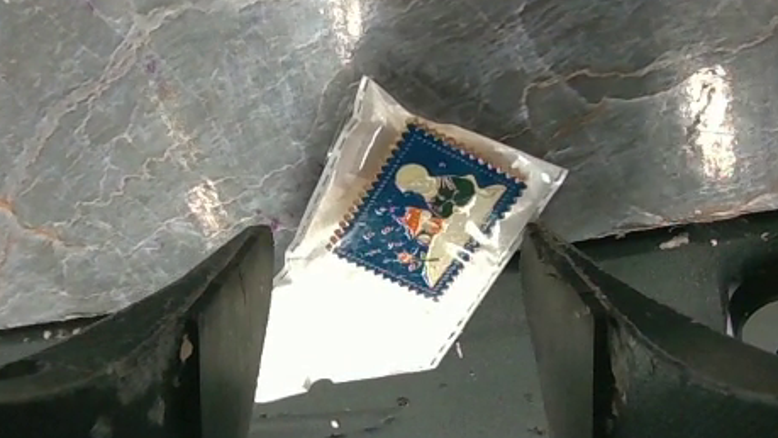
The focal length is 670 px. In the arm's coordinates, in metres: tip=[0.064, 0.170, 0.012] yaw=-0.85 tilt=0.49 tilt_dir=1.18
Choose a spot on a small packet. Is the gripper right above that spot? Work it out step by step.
Small packet: at (421, 207)
Going straight down, the gripper lands at: (396, 245)
Offset right in the image ≈ 0.005 m
Offset up in the image ≈ 0.009 m
Image right, in the arm's axes = (cos(yaw), sin(yaw)) = (cos(-0.85), sin(-0.85)) = (0.660, -0.751)
Image up, in the arm's axes = (-sin(yaw), cos(yaw)) = (0.751, 0.660)
Move = offset right × image right + offset up × image up = 0.005 × (0.660, -0.751) + 0.009 × (0.751, 0.660) = (0.010, 0.002) m
New position = tip + move = (0.064, 0.170) + (0.010, 0.002) = (0.074, 0.172) m
Length of the move = √(0.010² + 0.002²) = 0.010 m
Lined up (within 0.02 m)? 0.010 < 0.02, so yes
